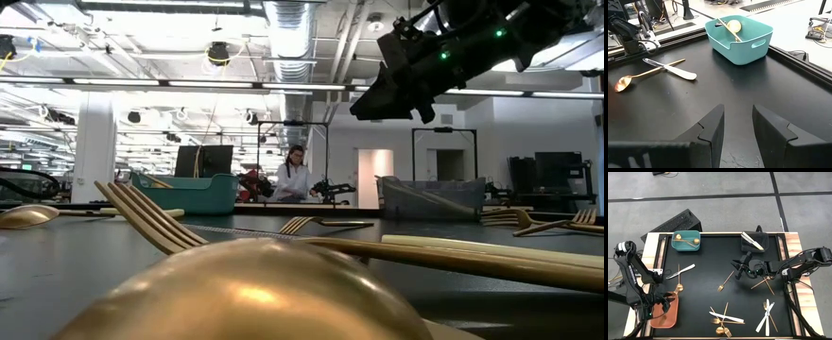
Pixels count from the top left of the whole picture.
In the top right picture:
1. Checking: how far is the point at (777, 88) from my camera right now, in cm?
approx. 35.2 cm
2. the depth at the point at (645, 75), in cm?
approx. 44.7 cm
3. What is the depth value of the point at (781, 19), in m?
approx. 3.126 m
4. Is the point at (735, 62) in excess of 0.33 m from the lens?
yes
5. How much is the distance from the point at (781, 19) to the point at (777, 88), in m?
approx. 3.302 m
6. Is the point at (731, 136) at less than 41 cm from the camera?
yes
